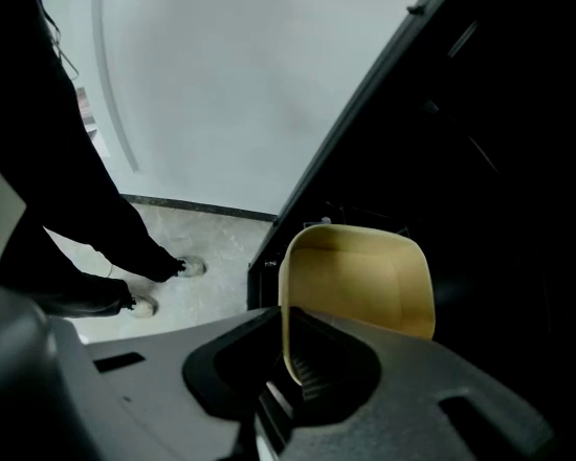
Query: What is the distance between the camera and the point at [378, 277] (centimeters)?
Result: 15.3 centimeters
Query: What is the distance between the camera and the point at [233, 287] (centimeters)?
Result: 75.6 centimeters
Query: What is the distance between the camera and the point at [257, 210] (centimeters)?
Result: 91.0 centimeters
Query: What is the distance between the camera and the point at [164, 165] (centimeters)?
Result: 54.7 centimeters
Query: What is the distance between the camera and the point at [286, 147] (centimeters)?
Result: 55.2 centimeters
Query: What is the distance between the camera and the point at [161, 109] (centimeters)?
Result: 35.0 centimeters
